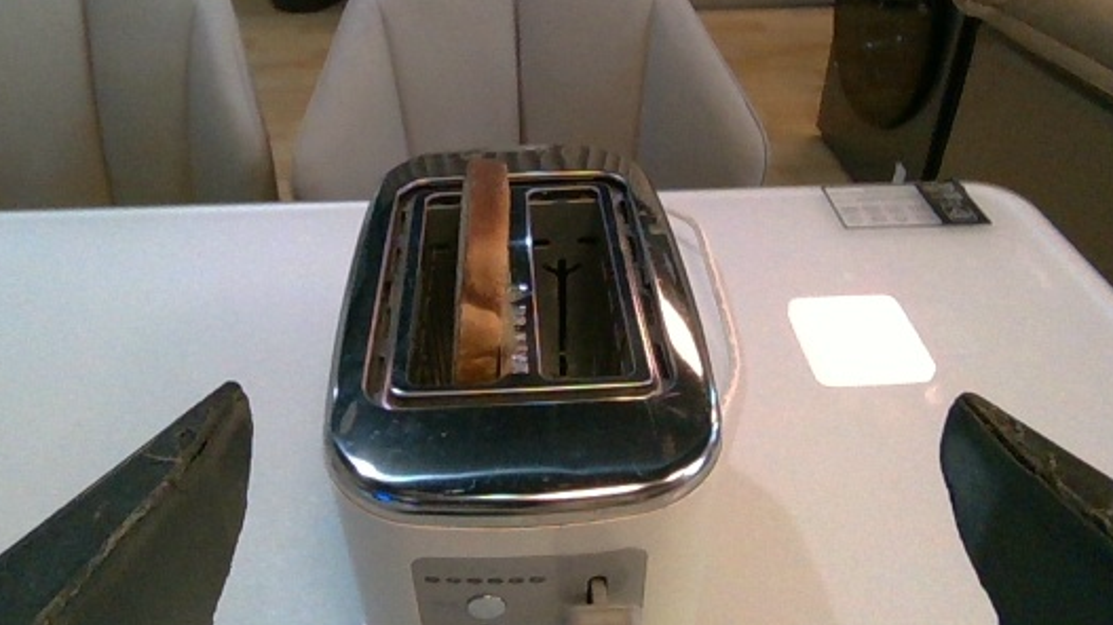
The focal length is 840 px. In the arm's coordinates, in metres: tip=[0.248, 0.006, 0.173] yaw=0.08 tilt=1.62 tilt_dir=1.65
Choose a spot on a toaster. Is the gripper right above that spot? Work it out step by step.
Toaster: at (529, 556)
Where the gripper would land: below the image
Offset right in the image ≈ -0.013 m
Offset up in the image ≈ 0.128 m
Image right, in the arm's axes = (cos(yaw), sin(yaw)) = (cos(0.08), sin(0.08)) = (0.997, 0.080)
Image up, in the arm's axes = (-sin(yaw), cos(yaw)) = (-0.080, 0.997)
Move = offset right × image right + offset up × image up = -0.013 × (0.997, 0.080) + 0.128 × (-0.080, 0.997) = (-0.023, 0.127) m
Target = tip + move = (0.248, 0.006) + (-0.023, 0.127) = (0.225, 0.133) m
Distance to move = √((-0.023)² + 0.127²) = 0.129 m
Lined up (within 0.02 m)? 0.129 ≥ 0.02, so no
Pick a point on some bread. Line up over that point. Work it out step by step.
Bread: at (480, 271)
Where the gripper would land: below the image
Offset right in the image ≈ -0.032 m
Offset up in the image ≈ 0.219 m
Image right, in the arm's axes = (cos(yaw), sin(yaw)) = (cos(0.08), sin(0.08)) = (0.997, 0.080)
Image up, in the arm's axes = (-sin(yaw), cos(yaw)) = (-0.080, 0.997)
Move = offset right × image right + offset up × image up = -0.032 × (0.997, 0.080) + 0.219 × (-0.080, 0.997) = (-0.049, 0.216) m
Target = tip + move = (0.248, 0.006) + (-0.049, 0.216) = (0.199, 0.222) m
Distance to move = √((-0.049)² + 0.216²) = 0.221 m
Lined up to begin with (within 0.02 m)? 0.221 ≥ 0.02, so no
